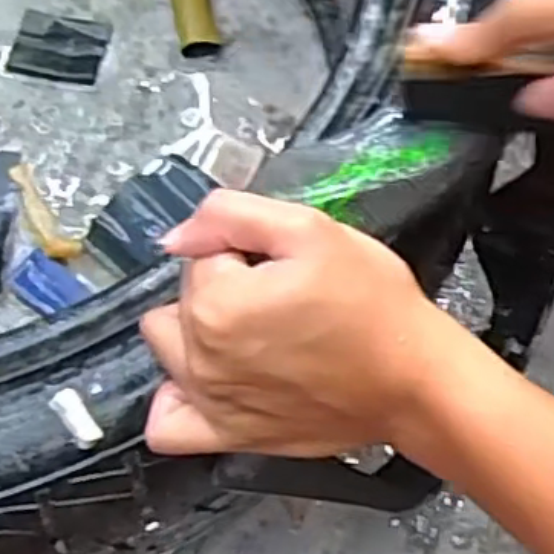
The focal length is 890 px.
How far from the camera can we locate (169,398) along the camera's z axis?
342 millimetres

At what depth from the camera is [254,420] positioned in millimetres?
326

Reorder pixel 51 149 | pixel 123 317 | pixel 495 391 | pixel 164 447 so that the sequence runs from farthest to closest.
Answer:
pixel 51 149 > pixel 123 317 > pixel 164 447 > pixel 495 391

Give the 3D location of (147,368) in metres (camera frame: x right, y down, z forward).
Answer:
(-0.052, 0.036, 0.358)

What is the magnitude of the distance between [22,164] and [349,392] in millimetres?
437

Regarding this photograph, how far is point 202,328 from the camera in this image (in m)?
0.30

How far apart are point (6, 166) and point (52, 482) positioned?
14.97 inches

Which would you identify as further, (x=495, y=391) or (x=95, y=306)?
(x=95, y=306)

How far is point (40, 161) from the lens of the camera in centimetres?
67.3

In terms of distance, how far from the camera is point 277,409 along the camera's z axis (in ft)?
1.05

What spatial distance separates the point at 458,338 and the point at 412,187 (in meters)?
0.06

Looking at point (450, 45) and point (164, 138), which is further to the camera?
point (164, 138)

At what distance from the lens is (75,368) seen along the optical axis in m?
0.35

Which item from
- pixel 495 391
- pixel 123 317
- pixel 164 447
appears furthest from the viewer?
pixel 123 317

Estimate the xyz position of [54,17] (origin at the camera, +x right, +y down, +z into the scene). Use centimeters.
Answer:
(-18.0, -20.9, 71.7)

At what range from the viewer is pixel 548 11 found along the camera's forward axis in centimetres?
28.8

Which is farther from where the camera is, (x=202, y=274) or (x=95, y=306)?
(x=95, y=306)

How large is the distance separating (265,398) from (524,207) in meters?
0.26

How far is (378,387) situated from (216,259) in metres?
0.07

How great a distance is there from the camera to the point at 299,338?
30.0cm

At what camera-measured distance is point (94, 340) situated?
0.36 m

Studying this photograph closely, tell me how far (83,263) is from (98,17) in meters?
0.22

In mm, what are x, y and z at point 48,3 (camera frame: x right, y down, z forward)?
(-186, -222, 722)
